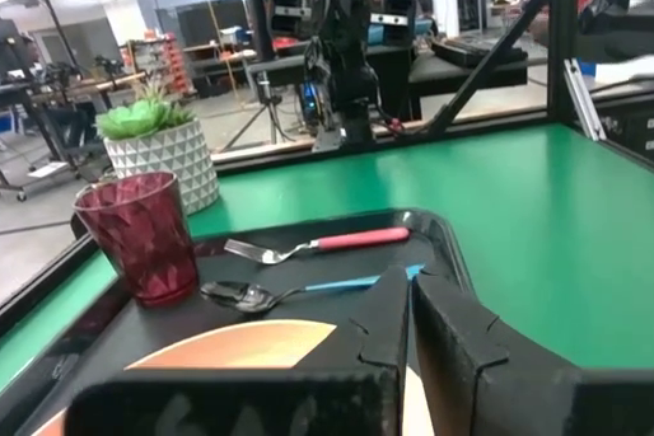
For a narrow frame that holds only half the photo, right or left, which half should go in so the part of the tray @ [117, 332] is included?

left

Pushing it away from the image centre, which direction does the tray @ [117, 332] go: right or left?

left

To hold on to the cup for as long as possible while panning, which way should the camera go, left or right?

left

